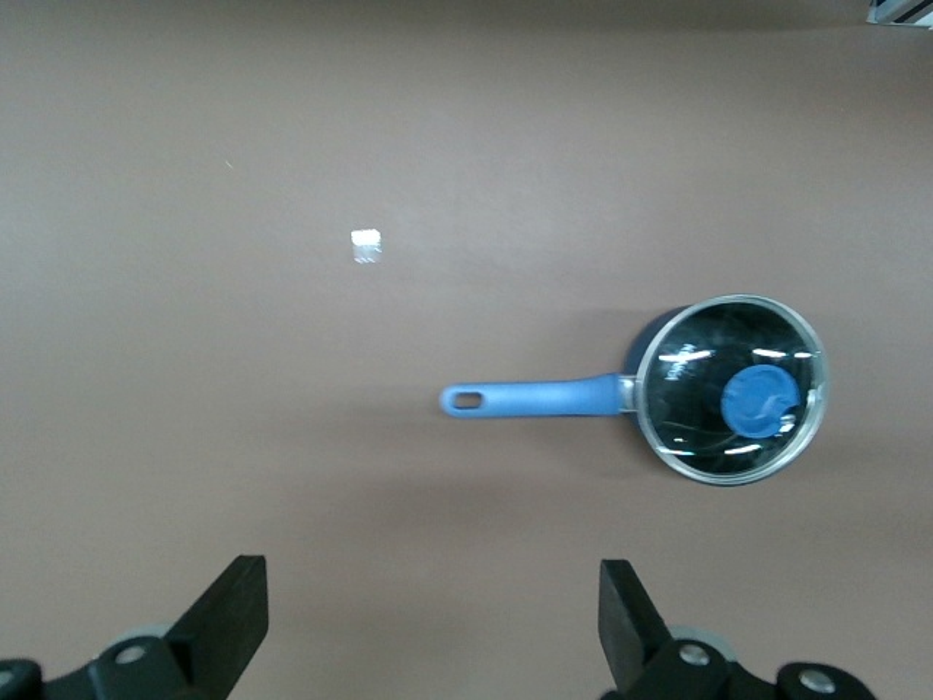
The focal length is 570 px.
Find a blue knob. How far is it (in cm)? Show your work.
Pixel: (760, 393)
Opposite edges: (734, 431), (780, 369)
Apparent span = √((780 - 734)² + (431 - 369)²) = 77 px
Real span ≈ 6.2 cm
Depth = focal length · real span / apparent span = 570 · 6.2 / 77 = 45.9 cm
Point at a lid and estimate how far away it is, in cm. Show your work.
Pixel: (704, 387)
Opposite edges: (731, 296), (731, 484)
Apparent span = 484 - 296 = 188 px
Real span ≈ 17.2 cm
Depth = focal length · real span / apparent span = 570 · 17.2 / 188 = 52.1 cm
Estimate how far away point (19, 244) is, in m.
0.57
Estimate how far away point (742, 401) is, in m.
0.46
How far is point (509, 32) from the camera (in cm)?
55.2
